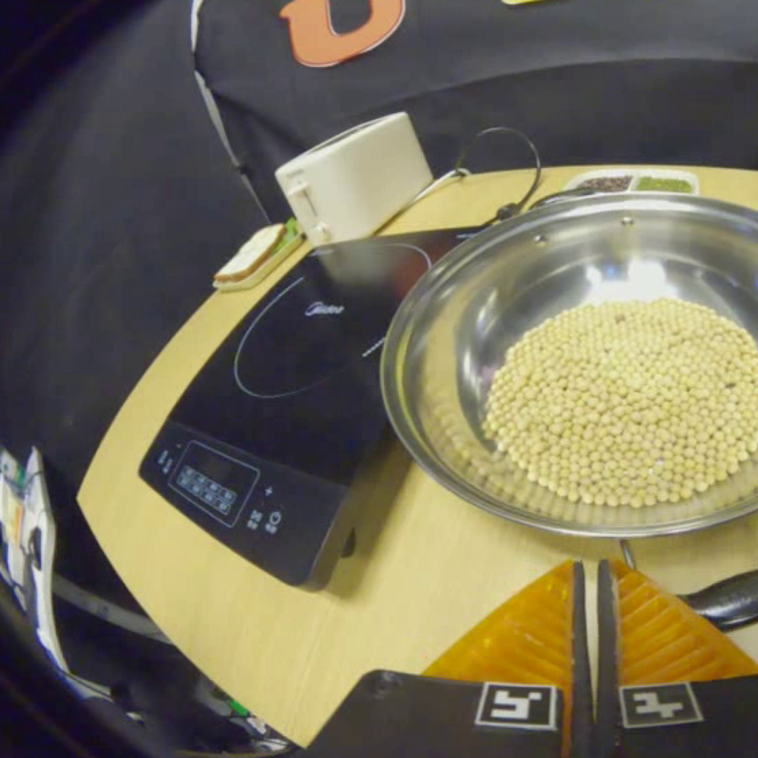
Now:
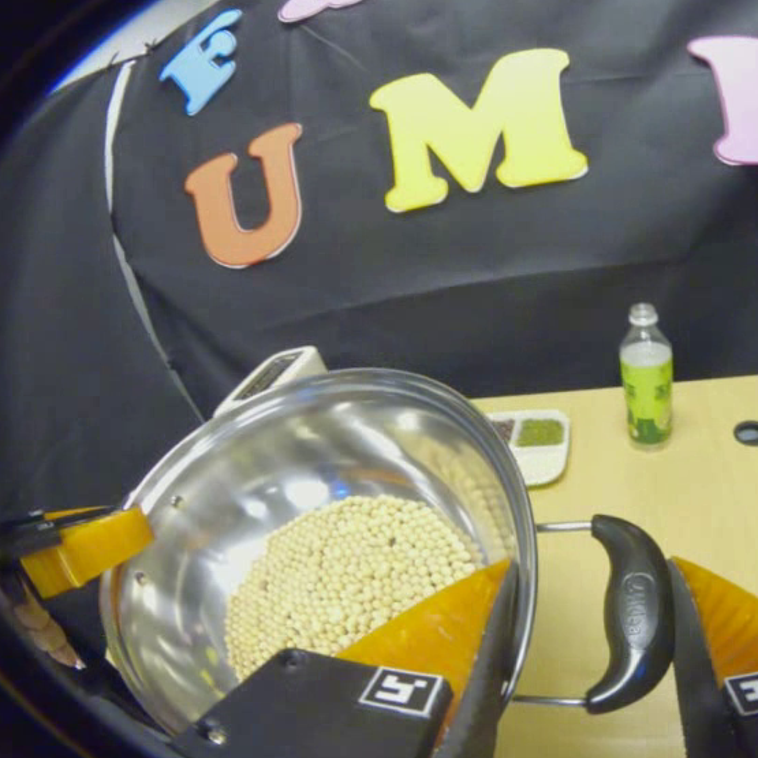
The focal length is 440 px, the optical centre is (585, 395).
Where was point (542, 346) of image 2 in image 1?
[668, 137]
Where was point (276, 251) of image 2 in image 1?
[373, 46]
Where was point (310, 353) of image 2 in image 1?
[401, 123]
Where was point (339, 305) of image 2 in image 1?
[436, 86]
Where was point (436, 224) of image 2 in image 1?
[555, 15]
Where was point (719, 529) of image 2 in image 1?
out of view
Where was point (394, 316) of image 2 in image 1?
[500, 99]
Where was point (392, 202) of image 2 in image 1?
out of view
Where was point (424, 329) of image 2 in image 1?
[533, 113]
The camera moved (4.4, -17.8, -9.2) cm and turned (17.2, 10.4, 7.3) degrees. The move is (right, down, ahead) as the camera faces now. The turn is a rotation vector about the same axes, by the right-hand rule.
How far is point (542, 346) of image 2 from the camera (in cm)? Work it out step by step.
In image 1: (668, 137)
Lens distortion: too large to triangulate
Depth by eye ~ 80.9 cm
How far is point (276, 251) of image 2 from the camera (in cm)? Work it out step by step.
In image 1: (373, 46)
Lens distortion: too large to triangulate
Depth by eye ~ 64.7 cm
